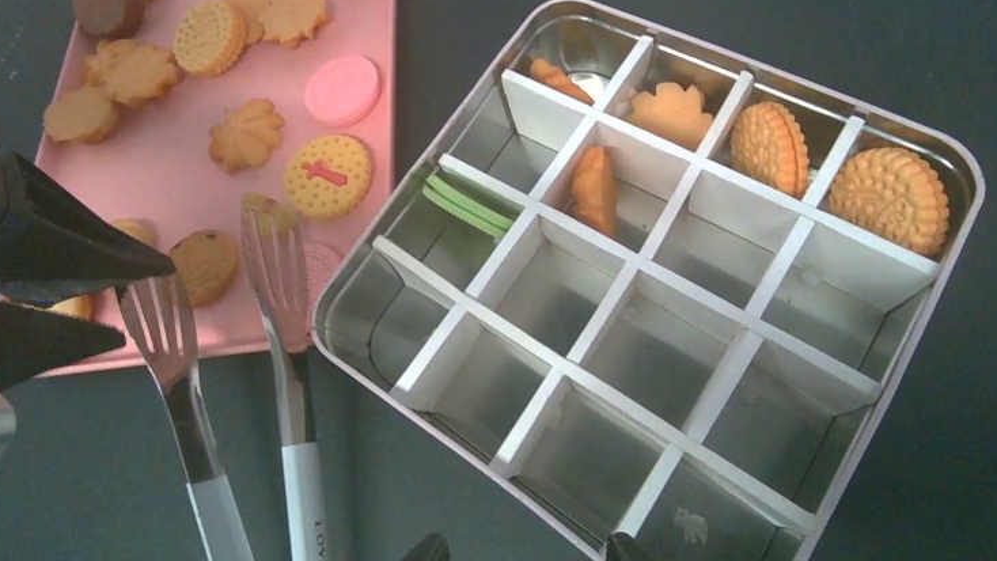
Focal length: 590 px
### Which side of the orange cookie at [889, 194], left or right in the camera view, faces away from the pale pink cookie at [341, 95]?
right

### To tow the orange cookie at [889, 194] further from the centre of the photo, which side of it should the rope be tied to, left or right?
right

### Seen by the camera, which item is not farther right, the pale pink cookie at [341, 95] or the dark brown cookie at [109, 4]?
the dark brown cookie

